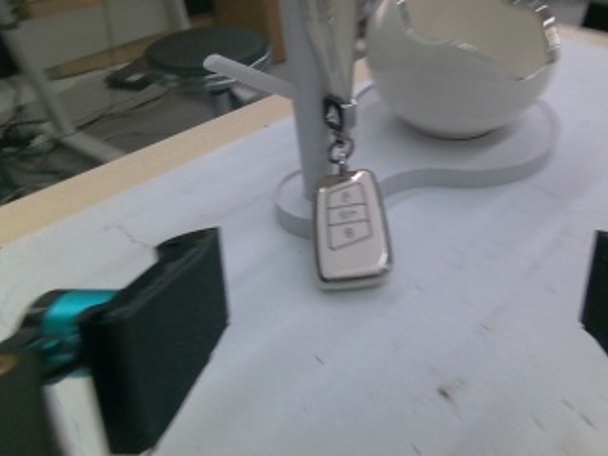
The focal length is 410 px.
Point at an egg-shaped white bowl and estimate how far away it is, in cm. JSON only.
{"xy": [462, 52], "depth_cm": 24.2}
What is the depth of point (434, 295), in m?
0.220
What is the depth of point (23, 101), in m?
1.666
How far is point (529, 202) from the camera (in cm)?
27.7
